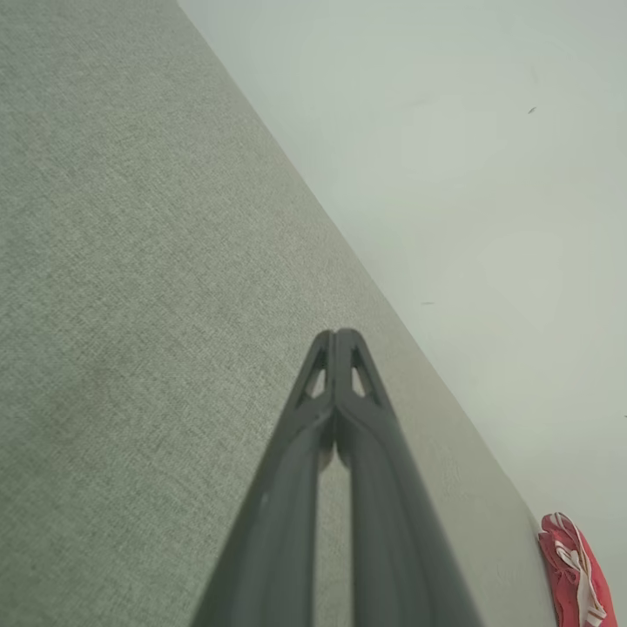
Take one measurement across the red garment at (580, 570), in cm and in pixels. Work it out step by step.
Physical size ≈ 6.7 cm
Endpoints: (550, 578), (598, 566)
Apparent size = √((598 − 550)² + (578 − 566)²) = 49 px
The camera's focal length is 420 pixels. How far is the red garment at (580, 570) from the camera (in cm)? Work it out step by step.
Distance = focal length × physical size ÷ apparent size = 420 × 6.7 ÷ 49 = 57.4 cm
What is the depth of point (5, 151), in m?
0.175
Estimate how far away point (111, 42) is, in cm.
28.3
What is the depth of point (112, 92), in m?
0.256
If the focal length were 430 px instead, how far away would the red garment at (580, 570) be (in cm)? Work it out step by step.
Distance = focal length × physical size ÷ apparent size = 430 × 6.7 ÷ 49 = 58.8 cm
